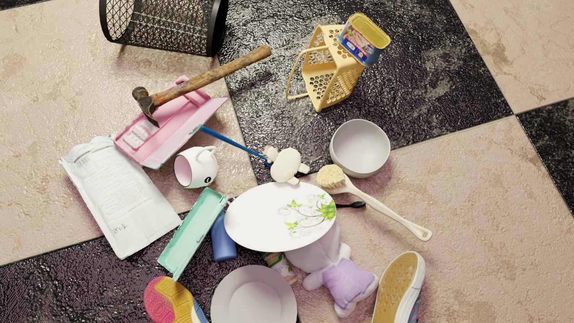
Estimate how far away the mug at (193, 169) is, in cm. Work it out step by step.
Opposite edges: (173, 167), (218, 167)
Real size across the view ≈ 9.6 cm
Apparent size = 218 − 173 = 45 px
Focal length ≈ 410 px
Distance = focal length × real size / apparent size = 410 × 9.6 / 45 = 87.5 cm
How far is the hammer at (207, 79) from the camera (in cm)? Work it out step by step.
Opposite edges: (149, 119), (265, 44)
Real size across the view ≈ 31.7 cm
Apparent size = √((265 − 149)² + (119 − 44)²) = 138 px
Distance = focal length × real size / apparent size = 410 × 31.7 / 138 = 94.2 cm
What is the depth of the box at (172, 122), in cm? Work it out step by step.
Opposite edges: (130, 158), (202, 91)
Real size across the view ≈ 22.5 cm
Apparent size = √((202 − 130)² + (158 − 91)²) = 98 px
Distance = focal length × real size / apparent size = 410 × 22.5 / 98 = 94.1 cm
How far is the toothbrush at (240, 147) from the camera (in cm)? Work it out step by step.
Opposite edges: (200, 126), (271, 164)
Real size across the view ≈ 17.8 cm
Apparent size = √((271 − 200)² + (164 − 126)²) = 81 px
Distance = focal length × real size / apparent size = 410 × 17.8 / 81 = 90.1 cm
